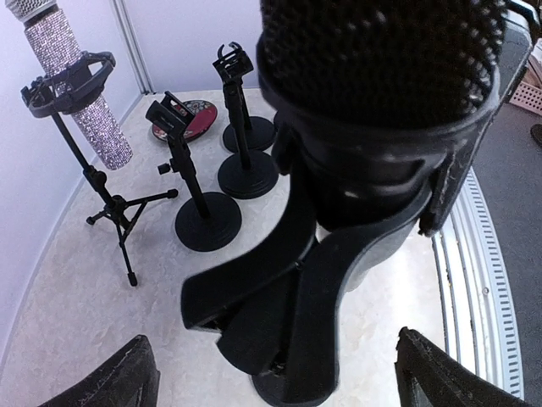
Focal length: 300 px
Which horizontal direction does the black round-foot stand located at <201, 233> take toward the microphone located at <47, 30> in this image, right or left?
(A) right
(B) left
B
Is the black round-foot stand located at <201, 233> narrow enough for the fingers, given they open to 55 millimeters?
(A) Yes
(B) No
B
To get to the microphone located at <47, 30>, what vertical direction in the photo does the black round-foot stand located at <201, 233> need to move in?
(A) up
(B) down
A
Benchmarked against the black round-foot stand located at <201, 233>, is the microphone located at <47, 30> farther or closer from the viewer's standpoint?
(A) closer
(B) farther
A
